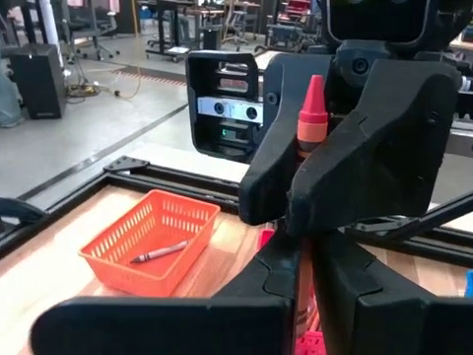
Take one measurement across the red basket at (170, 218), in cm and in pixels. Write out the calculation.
Real size ≈ 15.9 cm
Edges: (109, 286), (206, 203)
Size in pixels = √((206 − 109)² + (286 − 203)²) = 128 px
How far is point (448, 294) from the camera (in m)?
0.436
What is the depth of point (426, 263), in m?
0.485
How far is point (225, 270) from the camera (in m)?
0.434
